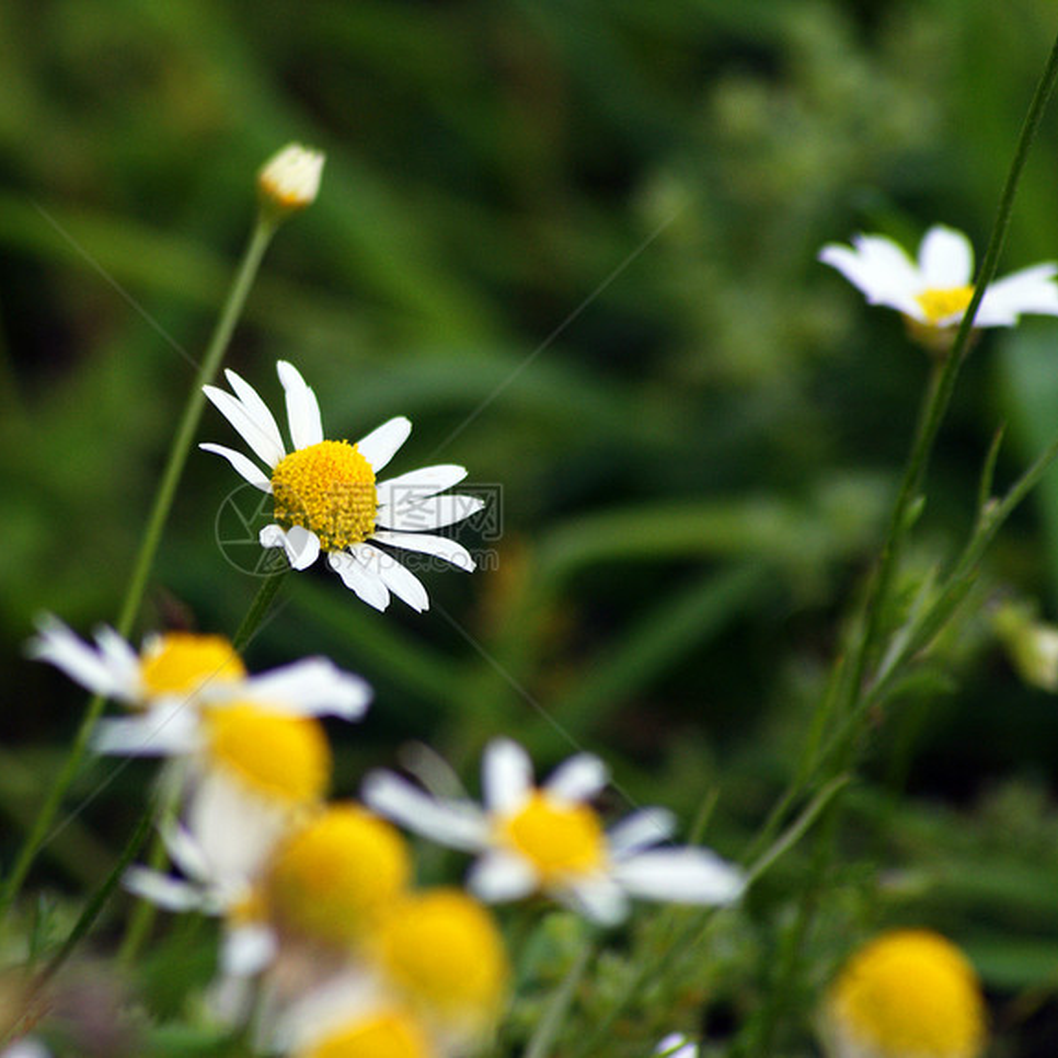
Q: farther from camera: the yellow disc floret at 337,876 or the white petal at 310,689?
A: the white petal
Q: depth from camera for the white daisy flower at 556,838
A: 16.1 centimetres
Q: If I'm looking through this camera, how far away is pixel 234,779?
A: 13.2 centimetres
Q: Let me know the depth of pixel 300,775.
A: 13.2 centimetres
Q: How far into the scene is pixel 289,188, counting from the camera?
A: 20.2 centimetres
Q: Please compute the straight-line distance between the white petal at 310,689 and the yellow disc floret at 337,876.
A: 2.8 centimetres
